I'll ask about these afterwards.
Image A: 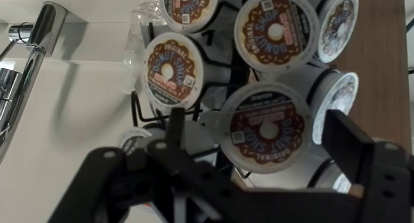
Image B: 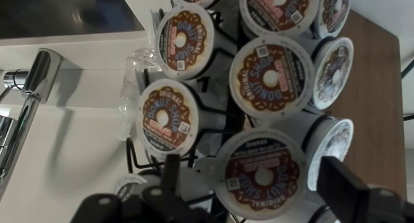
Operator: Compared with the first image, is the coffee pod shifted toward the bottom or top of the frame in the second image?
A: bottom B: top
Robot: A
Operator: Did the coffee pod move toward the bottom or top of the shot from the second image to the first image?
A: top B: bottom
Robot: A
